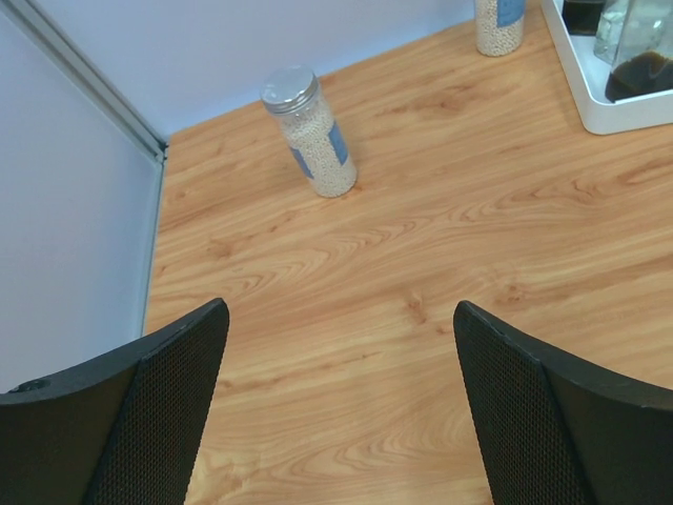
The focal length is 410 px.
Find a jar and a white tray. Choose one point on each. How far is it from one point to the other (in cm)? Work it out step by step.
Jar: pixel (292, 99), depth ≈ 38.6 cm
White tray: pixel (573, 55), depth ≈ 44.5 cm
Gap in the image plane ≈ 30.9 cm
Depth gap = 44.5 - 38.6 = 5.9 cm
Total distance = sqrt(gap in the image plane^2 + depth gap^2) = sqrt(30.9^2 + 5.9^2) = 31.5 cm
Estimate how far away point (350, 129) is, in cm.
55.7
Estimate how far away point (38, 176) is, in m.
0.48
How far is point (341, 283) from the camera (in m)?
0.44
